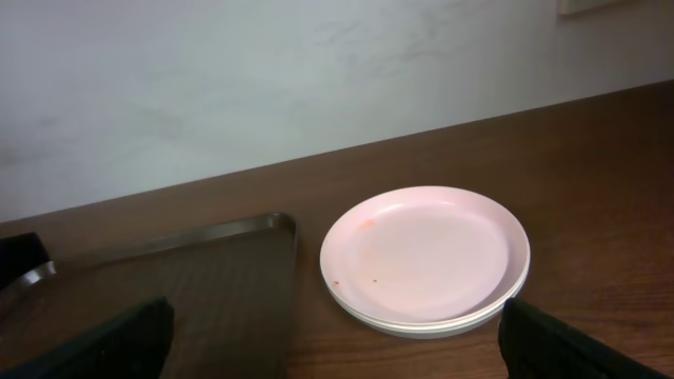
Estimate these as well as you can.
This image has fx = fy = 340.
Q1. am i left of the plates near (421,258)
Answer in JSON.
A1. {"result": true}

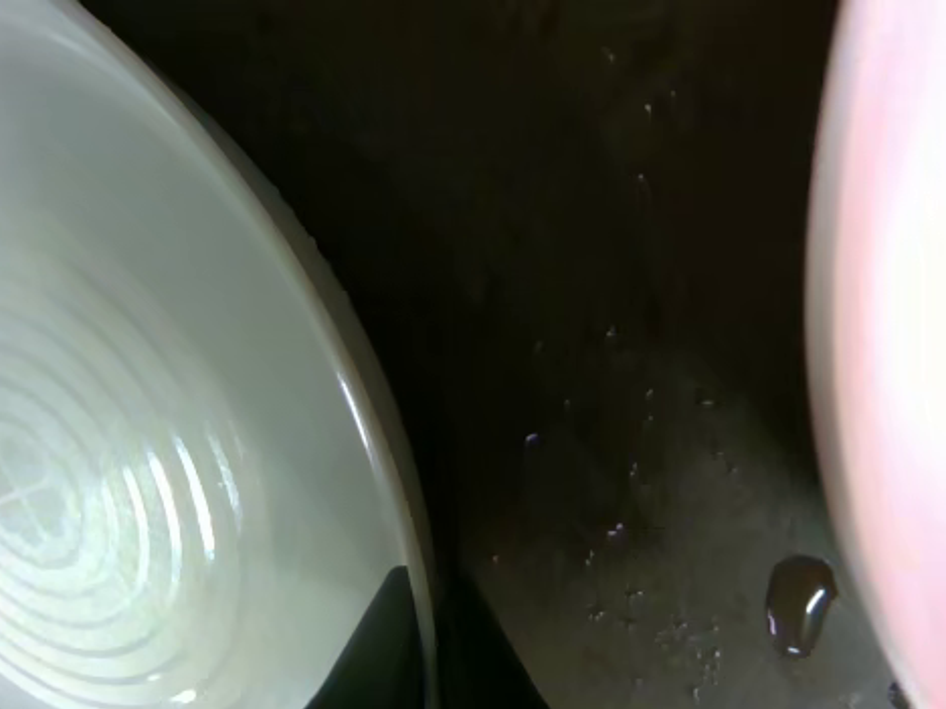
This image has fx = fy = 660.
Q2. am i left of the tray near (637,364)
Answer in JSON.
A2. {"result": true}

